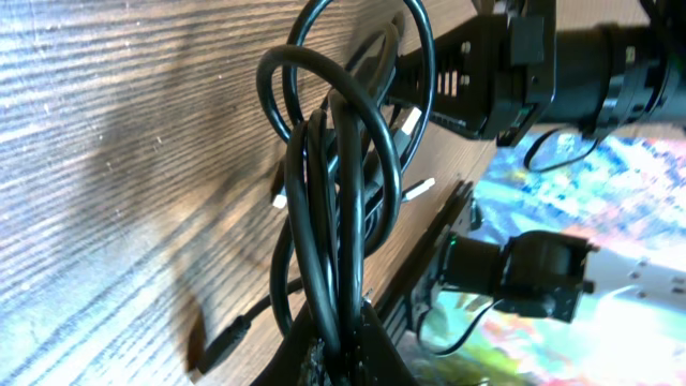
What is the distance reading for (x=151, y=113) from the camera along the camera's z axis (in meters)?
0.143

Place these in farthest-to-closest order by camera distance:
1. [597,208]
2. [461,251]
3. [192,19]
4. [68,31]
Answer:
1. [597,208]
2. [461,251]
3. [192,19]
4. [68,31]

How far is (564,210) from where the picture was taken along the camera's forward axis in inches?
34.89

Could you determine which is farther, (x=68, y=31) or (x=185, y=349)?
(x=185, y=349)

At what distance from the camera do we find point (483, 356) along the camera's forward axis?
1323 millimetres

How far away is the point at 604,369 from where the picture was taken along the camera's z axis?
42.99 inches

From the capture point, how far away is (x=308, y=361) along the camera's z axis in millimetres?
64

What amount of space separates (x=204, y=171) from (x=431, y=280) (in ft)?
0.987

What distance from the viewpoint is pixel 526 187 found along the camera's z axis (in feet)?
2.981

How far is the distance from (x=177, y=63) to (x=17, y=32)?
0.051m

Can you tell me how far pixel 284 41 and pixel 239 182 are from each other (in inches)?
3.30

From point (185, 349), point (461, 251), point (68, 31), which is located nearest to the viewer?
point (68, 31)

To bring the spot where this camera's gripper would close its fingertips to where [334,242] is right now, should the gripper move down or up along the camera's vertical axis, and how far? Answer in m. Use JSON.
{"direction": "up", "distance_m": 0.022}

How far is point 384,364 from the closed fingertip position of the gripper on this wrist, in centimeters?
3.6

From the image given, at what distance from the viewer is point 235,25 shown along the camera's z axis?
168 mm

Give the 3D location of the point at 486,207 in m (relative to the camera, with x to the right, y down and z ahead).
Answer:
(0.400, 0.039, 0.982)

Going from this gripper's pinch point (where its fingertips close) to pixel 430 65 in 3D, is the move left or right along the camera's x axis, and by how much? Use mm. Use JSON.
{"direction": "right", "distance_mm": 50}

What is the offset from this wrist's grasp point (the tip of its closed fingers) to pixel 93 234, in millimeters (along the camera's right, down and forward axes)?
(-95, -18, 37)

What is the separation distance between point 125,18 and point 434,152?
35.0 cm

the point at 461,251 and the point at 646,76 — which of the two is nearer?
the point at 646,76

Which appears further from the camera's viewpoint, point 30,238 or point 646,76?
point 646,76

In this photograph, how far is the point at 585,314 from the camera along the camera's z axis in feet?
1.064

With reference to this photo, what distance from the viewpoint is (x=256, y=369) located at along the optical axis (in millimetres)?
223

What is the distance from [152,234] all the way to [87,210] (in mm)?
28

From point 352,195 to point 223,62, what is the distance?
12.2 centimetres

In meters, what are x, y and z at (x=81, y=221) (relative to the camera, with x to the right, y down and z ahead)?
(-0.097, 0.010, 0.128)

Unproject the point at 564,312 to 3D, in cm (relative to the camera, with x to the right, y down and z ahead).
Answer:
(21.0, 11.4, 33.0)
